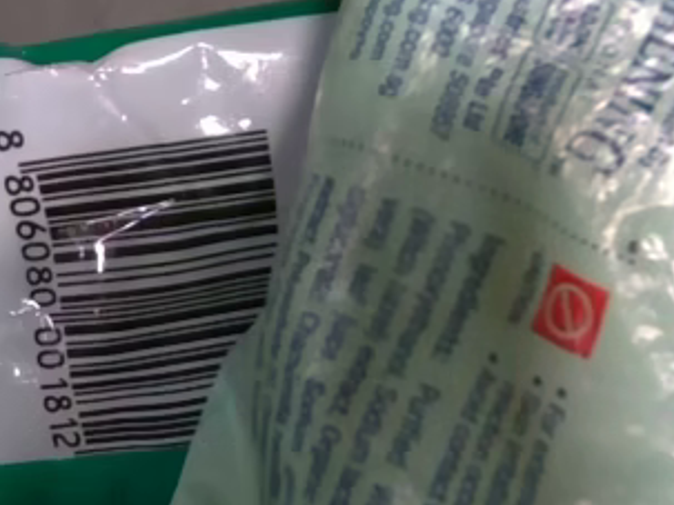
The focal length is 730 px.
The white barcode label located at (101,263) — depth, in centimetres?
12.5 centimetres
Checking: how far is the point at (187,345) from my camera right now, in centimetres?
12.8 centimetres
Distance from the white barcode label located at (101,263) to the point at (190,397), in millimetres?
29 millimetres
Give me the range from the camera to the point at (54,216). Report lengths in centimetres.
12.2 centimetres
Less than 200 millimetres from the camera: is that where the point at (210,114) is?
Yes
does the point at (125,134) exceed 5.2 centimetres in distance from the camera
Yes
